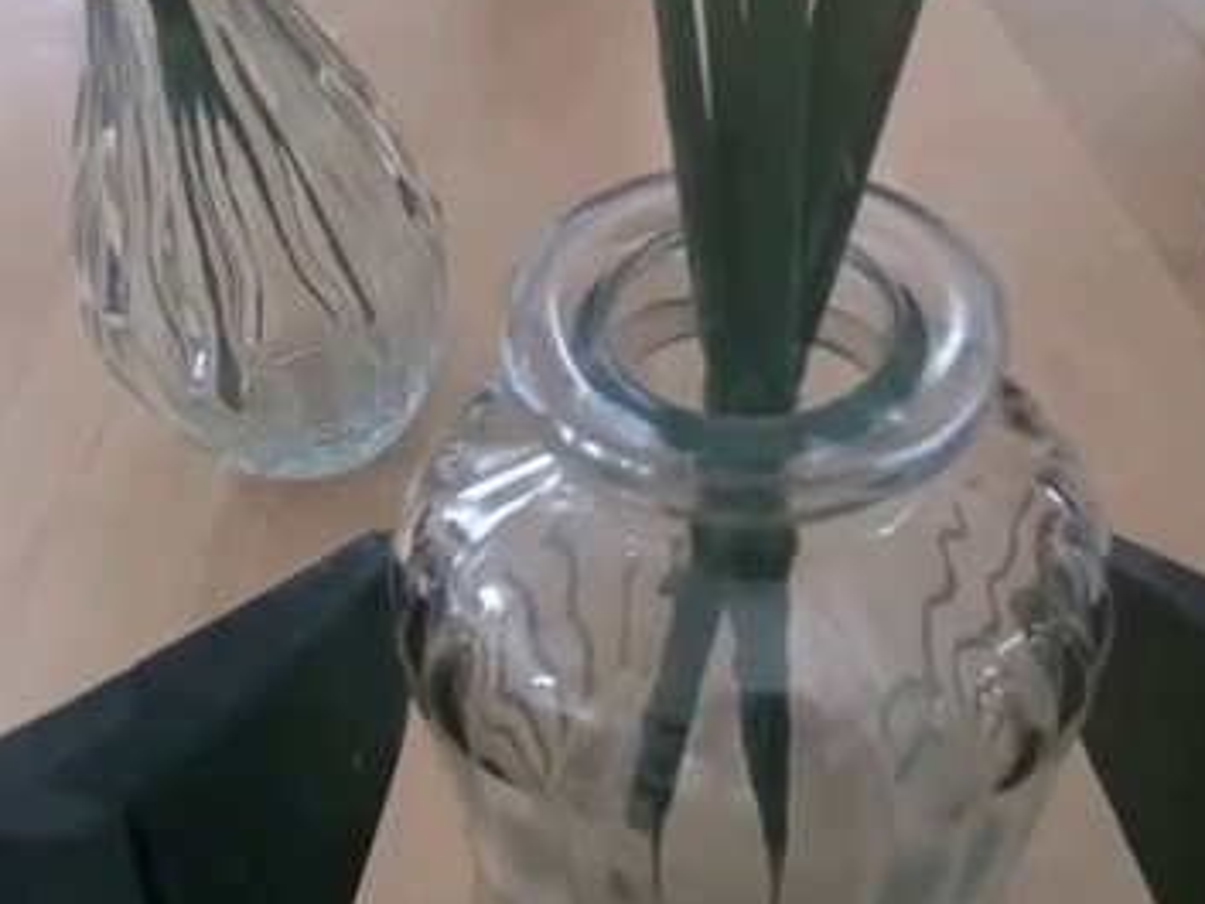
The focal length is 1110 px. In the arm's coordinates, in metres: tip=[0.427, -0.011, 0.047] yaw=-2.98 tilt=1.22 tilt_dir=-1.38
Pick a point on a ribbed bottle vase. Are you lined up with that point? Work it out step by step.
Ribbed bottle vase: pixel (227, 168)
Where the gripper would land if lowered straight down: (753, 589)
Offset right in the image ≈ -0.073 m
Offset up in the image ≈ 0.076 m
Image right, in the arm's axes = (cos(yaw), sin(yaw)) = (cos(-2.98), sin(-2.98)) = (-0.987, -0.161)
Image up, in the arm's axes = (-sin(yaw), cos(yaw)) = (0.161, -0.987)
Move = offset right * image right + offset up * image up = -0.073 * (-0.987, -0.161) + 0.076 * (0.161, -0.987) = (0.084, -0.063) m
New position = tip + move = (0.427, -0.011) + (0.084, -0.063) = (0.511, -0.074) m
Distance to move = sqrt(0.084^2 + (-0.063)^2) = 0.105 m
Lined up (within 0.02 m)? 0.105 >= 0.02, so no
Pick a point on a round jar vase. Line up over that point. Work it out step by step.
Round jar vase: pixel (745, 643)
Where the gripper would land if lowered straight down: (753, 589)
Offset right in the image ≈ -0.001 m
Offset up in the image ≈ -0.020 m
Image right, in the arm's axes = (cos(yaw), sin(yaw)) = (cos(-2.98), sin(-2.98)) = (-0.987, -0.161)
Image up, in the arm's axes = (-sin(yaw), cos(yaw)) = (0.161, -0.987)
Move = offset right * image right + offset up * image up = -0.001 * (-0.987, -0.161) + (-0.020) * (0.161, -0.987) = (-0.002, 0.020) m
New position = tip + move = (0.427, -0.011) + (-0.002, 0.020) = (0.425, 0.009) m
Distance to move = sqrt((-0.002)^2 + 0.020^2) = 0.02010 m
Lined up already (within 0.02 m)? 0.02010 >= 0.02, so no
